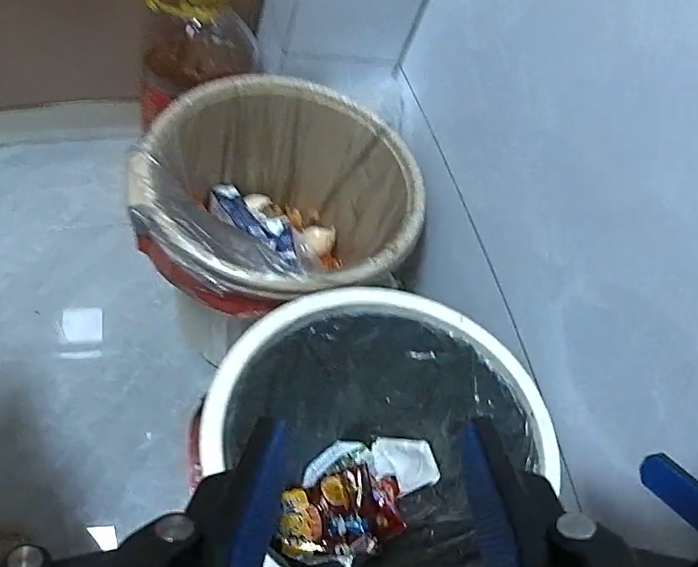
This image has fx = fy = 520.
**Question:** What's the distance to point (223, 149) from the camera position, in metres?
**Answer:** 0.575

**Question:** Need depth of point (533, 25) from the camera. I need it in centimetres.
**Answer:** 35.9

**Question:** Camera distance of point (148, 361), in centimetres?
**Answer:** 62.2

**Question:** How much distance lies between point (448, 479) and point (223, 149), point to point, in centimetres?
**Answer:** 43.2

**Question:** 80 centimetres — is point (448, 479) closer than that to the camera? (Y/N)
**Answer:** Y

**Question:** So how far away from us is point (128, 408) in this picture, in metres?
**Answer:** 0.584

